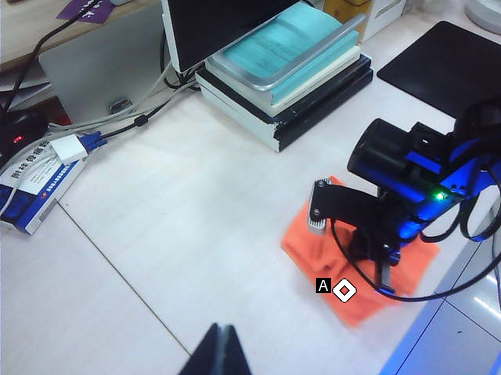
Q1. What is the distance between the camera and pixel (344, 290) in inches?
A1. 18.9

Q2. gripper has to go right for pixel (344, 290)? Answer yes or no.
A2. yes

